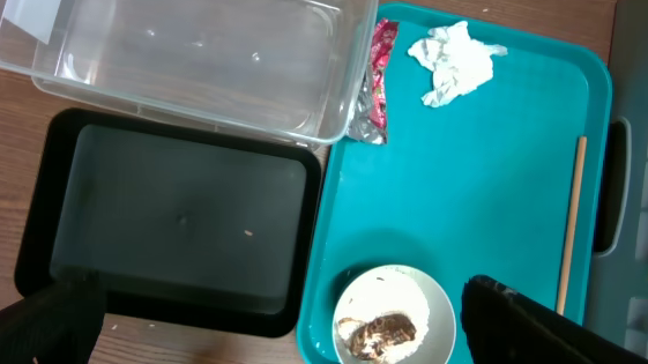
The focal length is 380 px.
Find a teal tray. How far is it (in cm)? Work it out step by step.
Location: (444, 203)
Opposite edges: (326, 177), (593, 226)
Apparent span = √((593 - 326)² + (226 - 177)²) = 271 px
Real span ≈ 30.7 cm
Depth = focal length · real span / apparent span = 380 · 30.7 / 271 = 43.0 cm
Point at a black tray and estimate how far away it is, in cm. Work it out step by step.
Location: (174, 207)
Opposite edges: (32, 200), (309, 248)
Apparent span = √((309 - 32)² + (248 - 200)²) = 281 px
Real span ≈ 27.6 cm
Depth = focal length · real span / apparent span = 380 · 27.6 / 281 = 37.3 cm
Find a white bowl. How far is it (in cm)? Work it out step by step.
Location: (367, 296)
Opposite edges: (334, 314), (453, 314)
Apparent span = 453 - 334 = 119 px
Real span ≈ 11.8 cm
Depth = focal length · real span / apparent span = 380 · 11.8 / 119 = 37.7 cm
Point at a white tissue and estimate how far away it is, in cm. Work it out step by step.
Location: (454, 56)
Opposite edges: (440, 27), (472, 90)
Apparent span = √((472 - 440)² + (90 - 27)²) = 71 px
Real span ≈ 7.7 cm
Depth = focal length · real span / apparent span = 380 · 7.7 / 71 = 41.2 cm
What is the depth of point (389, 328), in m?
0.381
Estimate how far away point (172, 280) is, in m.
0.390
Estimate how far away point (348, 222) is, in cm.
40.9
